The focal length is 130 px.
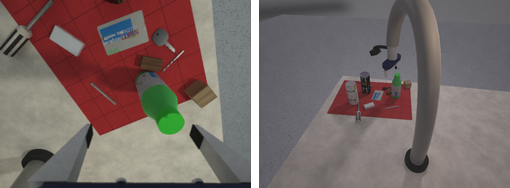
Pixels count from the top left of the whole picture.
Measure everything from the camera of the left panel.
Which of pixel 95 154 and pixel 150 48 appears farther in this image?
pixel 95 154

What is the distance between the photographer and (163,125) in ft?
0.46

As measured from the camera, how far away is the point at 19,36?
212 mm

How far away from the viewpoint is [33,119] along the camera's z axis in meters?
0.31

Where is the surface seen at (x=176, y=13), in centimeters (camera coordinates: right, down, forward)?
(9.0, -14.4, 22.5)

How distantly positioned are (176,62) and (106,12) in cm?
16.4

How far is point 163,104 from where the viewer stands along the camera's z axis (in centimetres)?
15.3

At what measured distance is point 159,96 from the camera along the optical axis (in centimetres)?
16.2

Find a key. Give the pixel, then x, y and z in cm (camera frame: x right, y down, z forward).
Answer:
(162,39), at (7.0, -10.5, 23.8)

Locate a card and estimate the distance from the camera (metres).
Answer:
[123,33], 0.234 metres

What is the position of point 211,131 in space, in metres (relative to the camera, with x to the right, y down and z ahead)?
(0.235, 0.102, 0.343)

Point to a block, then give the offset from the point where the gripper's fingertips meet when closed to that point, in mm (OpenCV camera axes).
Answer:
[150,63], offset (34, -90, 129)

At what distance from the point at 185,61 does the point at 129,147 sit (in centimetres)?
26.9

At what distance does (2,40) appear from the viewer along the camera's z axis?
23.6cm

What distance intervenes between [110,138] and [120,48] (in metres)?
0.24

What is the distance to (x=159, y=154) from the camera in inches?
14.77

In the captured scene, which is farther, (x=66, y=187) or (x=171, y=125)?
(x=171, y=125)

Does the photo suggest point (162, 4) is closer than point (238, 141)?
Yes

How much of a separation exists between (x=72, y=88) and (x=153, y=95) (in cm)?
19.2

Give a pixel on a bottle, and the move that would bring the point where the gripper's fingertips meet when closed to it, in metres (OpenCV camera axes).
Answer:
[159, 102], offset (0.028, -0.020, 0.046)

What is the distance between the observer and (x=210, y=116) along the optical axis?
1.060ft
